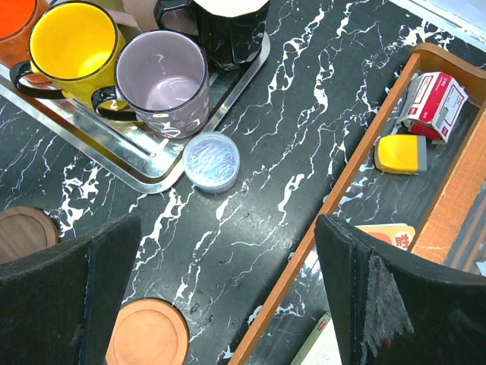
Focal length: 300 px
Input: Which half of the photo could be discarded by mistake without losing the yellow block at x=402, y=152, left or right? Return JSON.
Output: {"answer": "left"}
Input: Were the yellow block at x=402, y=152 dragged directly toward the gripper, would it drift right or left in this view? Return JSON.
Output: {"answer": "left"}
